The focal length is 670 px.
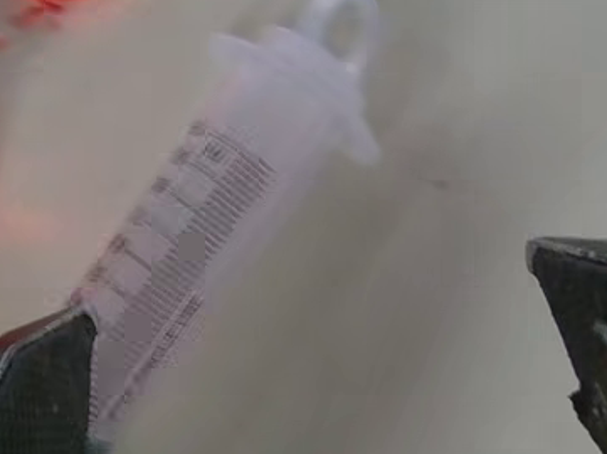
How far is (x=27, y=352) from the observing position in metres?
0.076

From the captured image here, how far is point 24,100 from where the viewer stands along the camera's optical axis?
18.9 cm

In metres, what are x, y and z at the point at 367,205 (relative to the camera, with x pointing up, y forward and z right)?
(0.006, 0.180, 0.017)

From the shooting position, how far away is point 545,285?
3.94 inches

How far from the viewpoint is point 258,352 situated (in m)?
0.170

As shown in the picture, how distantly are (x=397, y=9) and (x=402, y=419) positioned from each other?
11.3 centimetres

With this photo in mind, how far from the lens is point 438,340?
175 millimetres

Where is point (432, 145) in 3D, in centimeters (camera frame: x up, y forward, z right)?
(2.2, 18.5, 3.5)

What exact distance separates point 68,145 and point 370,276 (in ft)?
0.300

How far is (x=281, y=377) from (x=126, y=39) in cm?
10.5

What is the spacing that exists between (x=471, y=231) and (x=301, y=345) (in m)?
0.055

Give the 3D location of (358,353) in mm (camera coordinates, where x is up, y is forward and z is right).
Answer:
(-33, 173, 14)

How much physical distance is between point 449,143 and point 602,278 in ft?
0.352

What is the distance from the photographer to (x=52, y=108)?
0.613 ft

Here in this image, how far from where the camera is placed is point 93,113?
0.185 m

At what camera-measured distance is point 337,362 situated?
17.2 cm

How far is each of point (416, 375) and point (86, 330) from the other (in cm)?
10.0

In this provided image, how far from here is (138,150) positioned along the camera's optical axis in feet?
0.593
